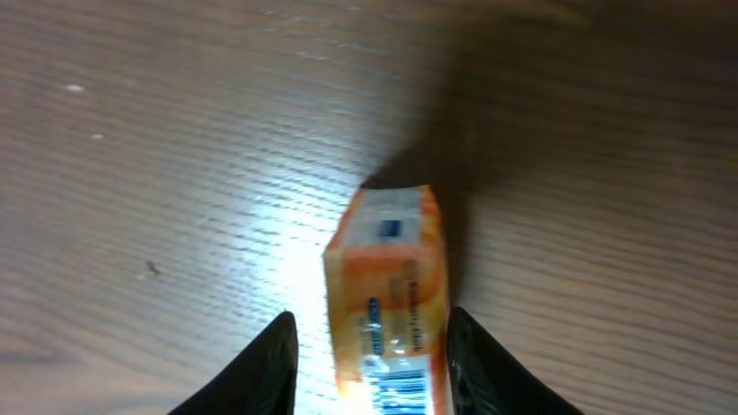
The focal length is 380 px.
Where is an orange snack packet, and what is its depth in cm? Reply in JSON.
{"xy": [385, 254], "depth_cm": 8.2}
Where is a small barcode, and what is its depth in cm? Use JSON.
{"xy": [398, 386], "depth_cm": 8.4}
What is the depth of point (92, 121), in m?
0.136
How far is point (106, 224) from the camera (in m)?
0.150
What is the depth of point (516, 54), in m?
0.109
